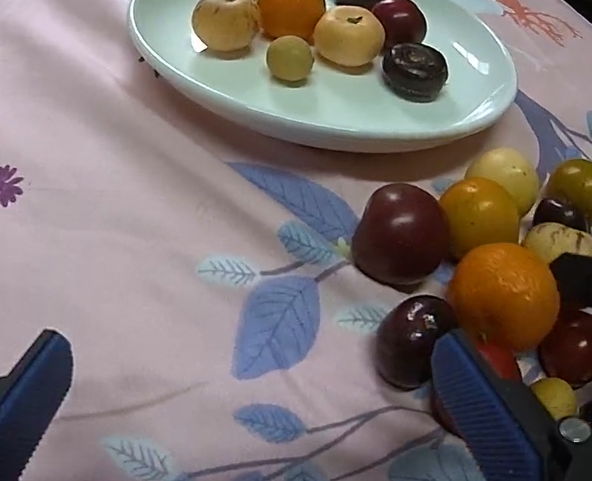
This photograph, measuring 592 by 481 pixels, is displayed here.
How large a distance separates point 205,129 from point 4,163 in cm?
10.6

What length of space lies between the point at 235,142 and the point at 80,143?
79mm

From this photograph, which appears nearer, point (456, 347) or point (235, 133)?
point (456, 347)

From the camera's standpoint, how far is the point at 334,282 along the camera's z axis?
0.591ft

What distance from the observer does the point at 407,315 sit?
0.492ft

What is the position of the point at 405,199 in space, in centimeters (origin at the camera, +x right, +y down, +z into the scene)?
(4.2, -1.5, 17.3)

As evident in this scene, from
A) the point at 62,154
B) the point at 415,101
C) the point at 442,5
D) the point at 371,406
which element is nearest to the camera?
the point at 371,406

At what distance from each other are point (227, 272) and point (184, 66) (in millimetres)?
139

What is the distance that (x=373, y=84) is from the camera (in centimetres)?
26.8

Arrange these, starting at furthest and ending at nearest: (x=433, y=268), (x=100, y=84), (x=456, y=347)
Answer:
1. (x=100, y=84)
2. (x=433, y=268)
3. (x=456, y=347)

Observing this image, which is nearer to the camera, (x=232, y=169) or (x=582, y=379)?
(x=582, y=379)

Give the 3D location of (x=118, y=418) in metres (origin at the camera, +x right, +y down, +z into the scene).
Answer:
(-0.057, 0.060, 0.135)

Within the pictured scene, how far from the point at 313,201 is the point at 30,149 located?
14.4 centimetres

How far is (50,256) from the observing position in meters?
0.167

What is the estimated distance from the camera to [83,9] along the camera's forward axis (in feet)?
0.960

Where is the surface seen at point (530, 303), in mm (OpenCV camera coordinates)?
(82, 23, 144)

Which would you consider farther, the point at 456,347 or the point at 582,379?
the point at 582,379

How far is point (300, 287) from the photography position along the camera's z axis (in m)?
0.177

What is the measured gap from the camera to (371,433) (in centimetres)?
14.5

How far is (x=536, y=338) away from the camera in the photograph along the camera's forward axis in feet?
0.478

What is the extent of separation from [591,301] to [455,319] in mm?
56

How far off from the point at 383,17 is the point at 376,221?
0.174 metres

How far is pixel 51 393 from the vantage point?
0.094 metres
